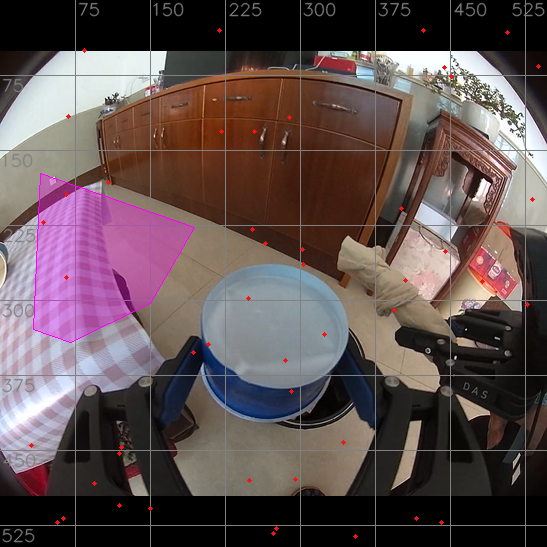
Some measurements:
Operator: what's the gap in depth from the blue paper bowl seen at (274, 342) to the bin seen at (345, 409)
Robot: 195 mm.
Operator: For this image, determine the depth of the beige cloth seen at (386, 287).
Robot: 161 mm.
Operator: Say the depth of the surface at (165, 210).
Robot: 1153 mm.
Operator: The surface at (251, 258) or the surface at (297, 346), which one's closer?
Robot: The surface at (297, 346).
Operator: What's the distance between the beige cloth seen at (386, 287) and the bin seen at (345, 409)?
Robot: 239 mm.
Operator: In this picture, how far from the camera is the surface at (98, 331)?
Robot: 124 mm.
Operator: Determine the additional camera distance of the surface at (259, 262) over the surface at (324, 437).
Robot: 447 mm.
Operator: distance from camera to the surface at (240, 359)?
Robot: 82 mm.
